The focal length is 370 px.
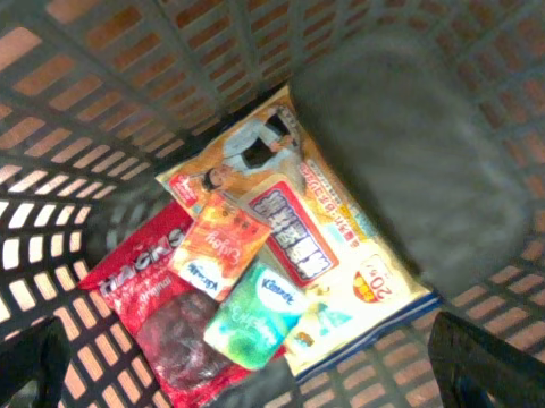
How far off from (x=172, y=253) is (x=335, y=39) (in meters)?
0.22

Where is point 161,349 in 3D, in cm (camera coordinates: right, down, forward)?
(-9.1, 11.9, 29.5)

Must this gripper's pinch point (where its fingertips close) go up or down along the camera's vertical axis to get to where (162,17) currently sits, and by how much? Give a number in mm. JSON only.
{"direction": "up", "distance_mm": 118}

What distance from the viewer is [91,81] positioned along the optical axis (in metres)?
0.17

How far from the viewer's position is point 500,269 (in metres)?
0.31

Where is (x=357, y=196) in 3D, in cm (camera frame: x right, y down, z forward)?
(7.6, -0.7, 33.8)

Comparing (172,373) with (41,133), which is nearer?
(41,133)

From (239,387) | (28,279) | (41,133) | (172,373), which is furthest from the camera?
(239,387)

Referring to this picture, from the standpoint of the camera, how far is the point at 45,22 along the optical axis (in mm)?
129

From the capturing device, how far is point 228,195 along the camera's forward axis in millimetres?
297

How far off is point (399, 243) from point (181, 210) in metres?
0.20

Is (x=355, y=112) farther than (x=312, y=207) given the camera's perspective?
Yes

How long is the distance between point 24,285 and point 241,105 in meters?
0.21

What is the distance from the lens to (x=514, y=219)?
32.3 cm

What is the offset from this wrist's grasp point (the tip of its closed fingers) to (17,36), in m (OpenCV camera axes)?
(-0.086, -0.095, 0.033)

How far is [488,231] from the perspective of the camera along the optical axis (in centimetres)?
33.3

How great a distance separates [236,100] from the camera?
29.3 centimetres

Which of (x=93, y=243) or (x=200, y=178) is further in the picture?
(x=93, y=243)

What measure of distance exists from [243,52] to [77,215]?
0.653 feet

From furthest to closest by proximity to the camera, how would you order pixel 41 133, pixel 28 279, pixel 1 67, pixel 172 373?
pixel 172 373
pixel 28 279
pixel 41 133
pixel 1 67

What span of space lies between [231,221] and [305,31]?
0.472 ft

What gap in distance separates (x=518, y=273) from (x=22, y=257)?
373 mm

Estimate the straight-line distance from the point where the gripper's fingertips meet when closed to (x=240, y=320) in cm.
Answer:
19.5

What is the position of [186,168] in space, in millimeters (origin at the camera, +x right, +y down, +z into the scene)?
(-73, -30, 308)

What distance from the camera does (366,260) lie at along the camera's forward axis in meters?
0.30

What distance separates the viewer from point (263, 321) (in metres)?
0.28

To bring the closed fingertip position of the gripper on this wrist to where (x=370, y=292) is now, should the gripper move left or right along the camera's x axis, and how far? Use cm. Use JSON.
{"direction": "right", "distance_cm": 8.6}
